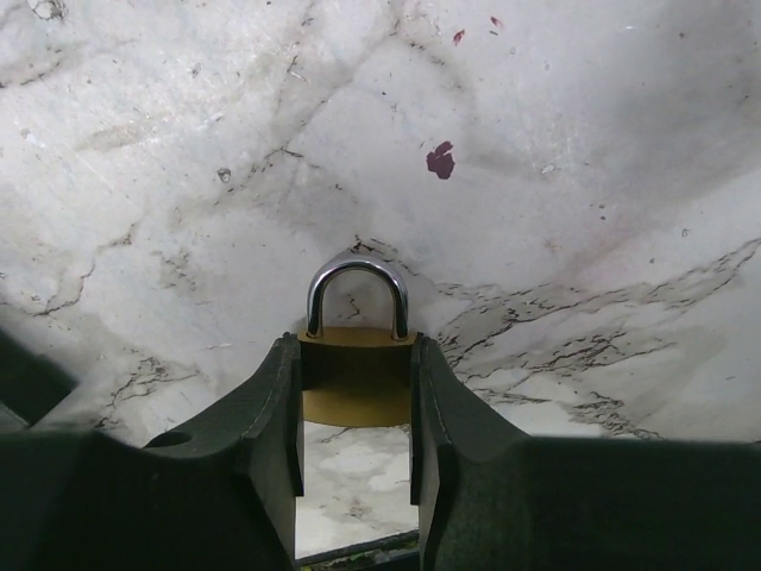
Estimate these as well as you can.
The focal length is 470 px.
For my lab report, what is the width of the brass padlock?
Approximately 3.5 cm.
how big is the brass padlock lengthwise
Approximately 5.5 cm.
